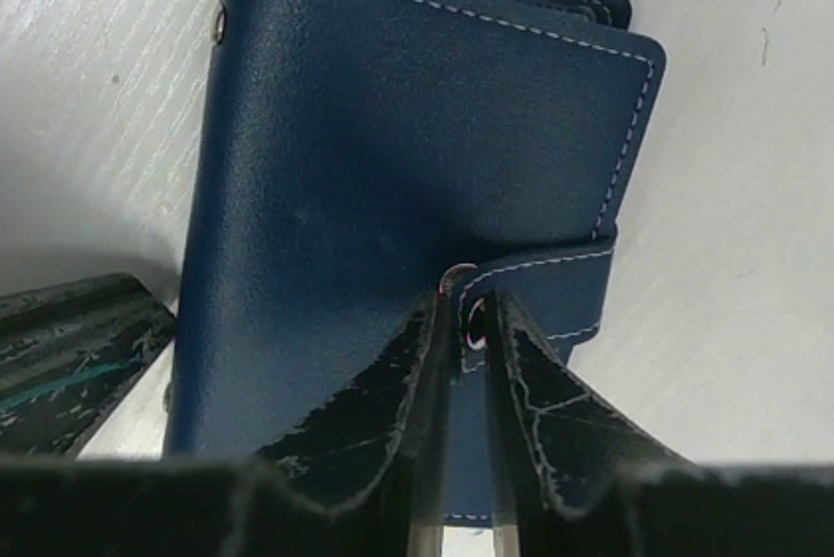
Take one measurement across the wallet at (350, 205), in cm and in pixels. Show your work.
True size ~ 7.7 cm
Edge pixels: (197, 186), (614, 239)
Size in pixels = sqrt((614 - 197)**2 + (239 - 186)**2) = 420 px
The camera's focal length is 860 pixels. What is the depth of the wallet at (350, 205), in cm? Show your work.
Distance from the camera = focal length * true size / size in pixels = 860 * 7.7 / 420 = 15.8 cm
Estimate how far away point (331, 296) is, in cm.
15.5
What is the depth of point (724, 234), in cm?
18.8
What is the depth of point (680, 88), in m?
0.172
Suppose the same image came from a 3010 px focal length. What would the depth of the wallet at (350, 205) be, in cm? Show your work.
Distance from the camera = focal length * true size / size in pixels = 3010 * 7.7 / 420 = 55.2 cm
